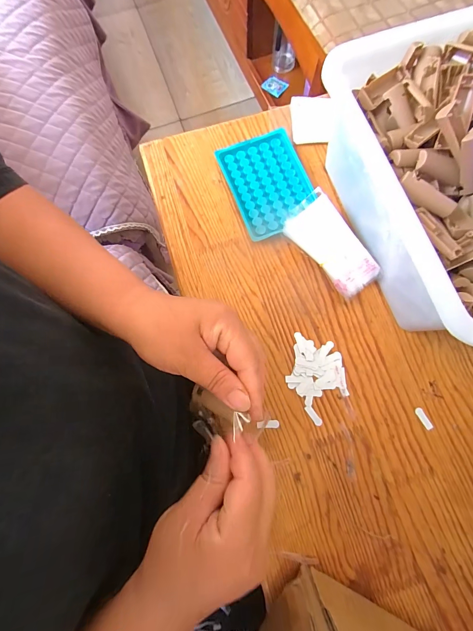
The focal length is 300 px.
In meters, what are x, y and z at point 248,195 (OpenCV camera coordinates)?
(0.015, -0.146, 0.361)

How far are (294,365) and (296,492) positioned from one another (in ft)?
0.408

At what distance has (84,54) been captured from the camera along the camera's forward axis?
2.207 feet

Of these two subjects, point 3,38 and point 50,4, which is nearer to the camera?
point 3,38

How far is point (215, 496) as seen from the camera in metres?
0.194

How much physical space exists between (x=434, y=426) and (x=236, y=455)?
0.735 ft

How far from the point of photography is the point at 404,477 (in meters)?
0.292

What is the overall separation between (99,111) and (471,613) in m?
0.924

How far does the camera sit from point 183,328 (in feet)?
0.677

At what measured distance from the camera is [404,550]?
27.7cm

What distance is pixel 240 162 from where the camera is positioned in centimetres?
37.0

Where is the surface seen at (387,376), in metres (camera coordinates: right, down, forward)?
(0.160, 0.065, 0.314)

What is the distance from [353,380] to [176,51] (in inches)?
56.58

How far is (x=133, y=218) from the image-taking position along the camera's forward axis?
1.874 feet

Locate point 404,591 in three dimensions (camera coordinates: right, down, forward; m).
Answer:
(0.153, 0.251, 0.269)

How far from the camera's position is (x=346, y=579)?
0.887ft

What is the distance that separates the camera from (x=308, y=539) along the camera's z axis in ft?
0.925

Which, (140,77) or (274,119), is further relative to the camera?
(140,77)

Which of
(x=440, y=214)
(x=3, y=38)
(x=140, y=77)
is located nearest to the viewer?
(x=440, y=214)

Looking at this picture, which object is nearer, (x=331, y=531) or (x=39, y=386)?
(x=39, y=386)

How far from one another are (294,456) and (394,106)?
1.120ft

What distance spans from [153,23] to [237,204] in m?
1.416

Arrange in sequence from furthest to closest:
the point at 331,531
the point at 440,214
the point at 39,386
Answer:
the point at 331,531
the point at 440,214
the point at 39,386
